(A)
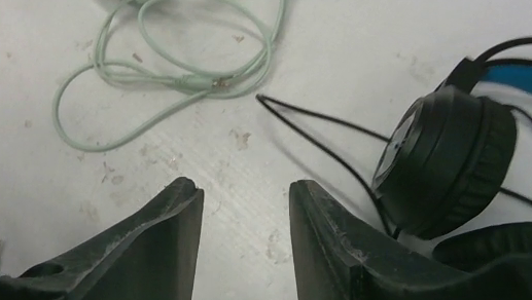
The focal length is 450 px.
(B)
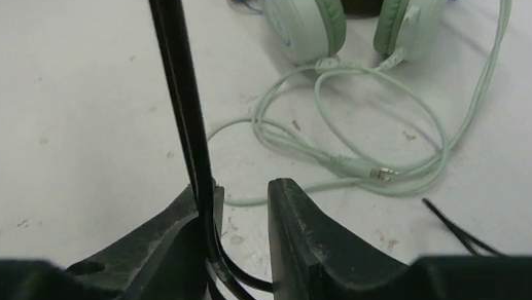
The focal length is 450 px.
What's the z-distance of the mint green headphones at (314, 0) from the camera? ~0.346 m.
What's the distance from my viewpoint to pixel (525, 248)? ~0.305 m.
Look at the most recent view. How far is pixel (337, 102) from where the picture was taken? ~0.395 m.
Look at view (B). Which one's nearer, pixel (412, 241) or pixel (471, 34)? Pixel (412, 241).
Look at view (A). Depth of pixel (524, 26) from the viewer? ~0.386 m.
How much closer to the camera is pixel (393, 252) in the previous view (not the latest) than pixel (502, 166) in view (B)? 0.255 m.
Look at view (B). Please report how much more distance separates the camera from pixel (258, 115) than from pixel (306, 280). ~0.311 m.
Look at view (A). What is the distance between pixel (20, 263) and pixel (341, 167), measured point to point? ~0.260 m.
